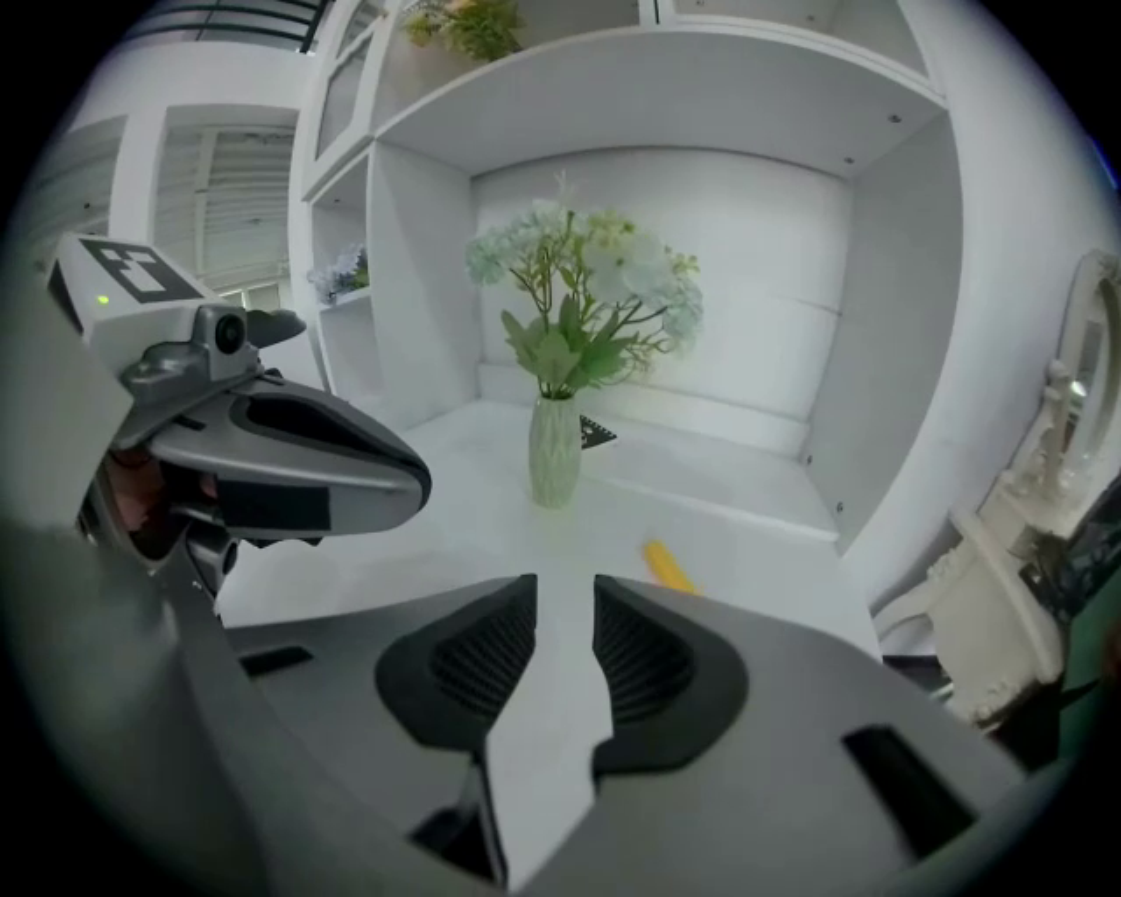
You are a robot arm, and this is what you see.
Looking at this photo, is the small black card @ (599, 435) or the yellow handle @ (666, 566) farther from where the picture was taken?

the small black card

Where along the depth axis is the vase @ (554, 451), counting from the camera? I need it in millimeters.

roughly 247 mm

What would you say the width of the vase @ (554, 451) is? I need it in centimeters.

roughly 5 cm

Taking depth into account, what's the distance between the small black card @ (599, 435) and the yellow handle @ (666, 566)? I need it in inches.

roughly 9 in

